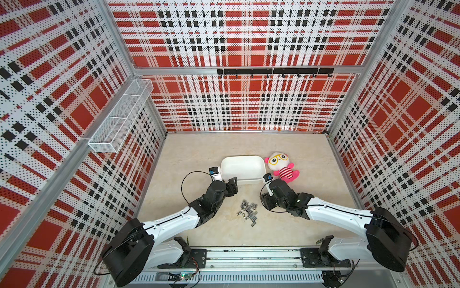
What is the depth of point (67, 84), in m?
0.579
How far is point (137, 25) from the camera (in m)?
0.772
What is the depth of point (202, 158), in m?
1.101
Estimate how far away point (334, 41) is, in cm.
82.9
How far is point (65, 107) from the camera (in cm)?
57.2
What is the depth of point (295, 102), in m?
1.113
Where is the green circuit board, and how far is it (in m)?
(183, 277), 0.700 m
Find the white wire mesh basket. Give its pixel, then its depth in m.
(108, 137), 0.694 m
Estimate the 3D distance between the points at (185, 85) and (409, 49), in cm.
103.0
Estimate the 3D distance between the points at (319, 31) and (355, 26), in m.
0.156
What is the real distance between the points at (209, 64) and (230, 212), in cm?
76.3
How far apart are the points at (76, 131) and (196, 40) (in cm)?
61.4
